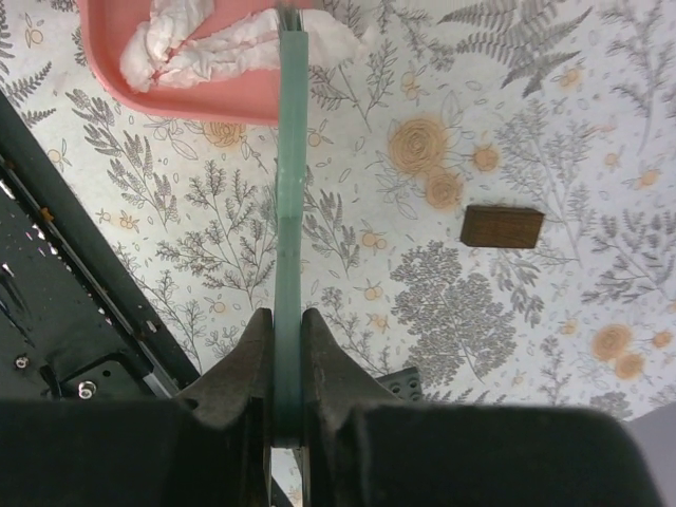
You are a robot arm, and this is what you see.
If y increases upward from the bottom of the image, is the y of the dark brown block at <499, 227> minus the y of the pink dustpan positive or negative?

Negative.

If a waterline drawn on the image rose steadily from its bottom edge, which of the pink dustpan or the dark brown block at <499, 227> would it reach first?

The dark brown block.

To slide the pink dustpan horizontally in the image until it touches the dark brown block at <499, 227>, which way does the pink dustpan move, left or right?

Right.

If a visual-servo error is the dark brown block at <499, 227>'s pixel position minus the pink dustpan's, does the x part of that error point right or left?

Right.

